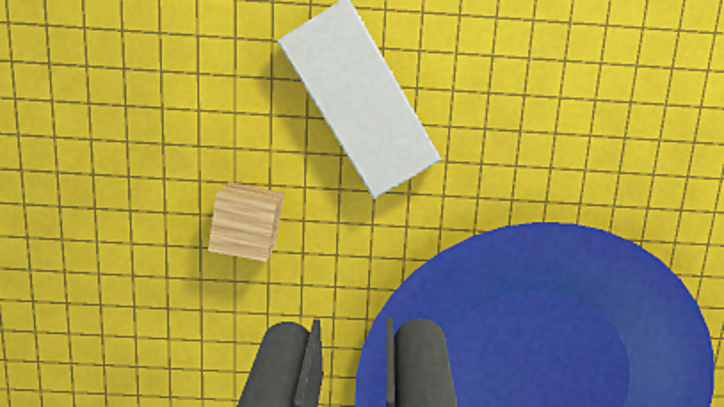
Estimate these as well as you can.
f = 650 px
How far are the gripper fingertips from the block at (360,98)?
About 0.184 m straight-line.

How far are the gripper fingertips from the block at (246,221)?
About 0.183 m straight-line.

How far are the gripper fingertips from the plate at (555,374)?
About 0.256 m straight-line.

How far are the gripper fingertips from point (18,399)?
About 0.323 m straight-line.

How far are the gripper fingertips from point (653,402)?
About 0.290 m straight-line.

